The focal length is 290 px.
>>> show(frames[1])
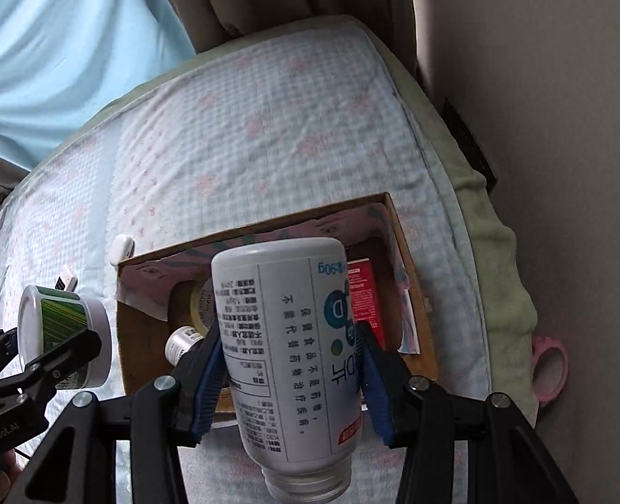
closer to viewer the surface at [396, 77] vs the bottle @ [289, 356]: bottle @ [289, 356]
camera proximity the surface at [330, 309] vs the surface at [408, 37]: surface at [330, 309]
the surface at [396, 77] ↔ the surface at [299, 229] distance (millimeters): 302
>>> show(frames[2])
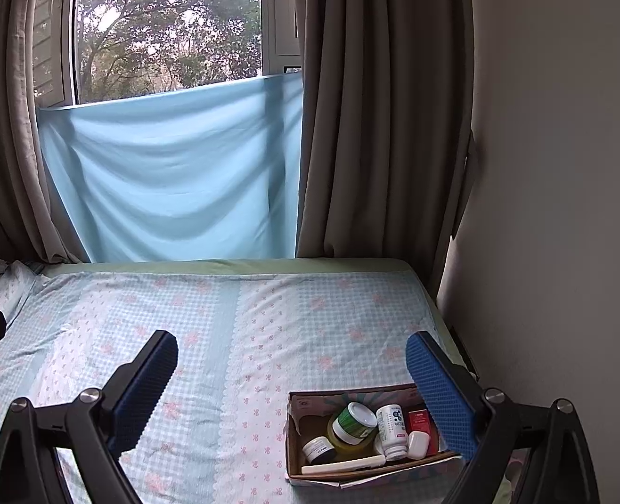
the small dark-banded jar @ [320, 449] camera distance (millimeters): 380
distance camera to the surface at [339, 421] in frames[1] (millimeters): 88
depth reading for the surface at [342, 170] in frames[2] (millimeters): 780
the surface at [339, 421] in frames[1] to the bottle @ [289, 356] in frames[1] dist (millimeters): 32
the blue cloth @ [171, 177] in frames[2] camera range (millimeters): 899
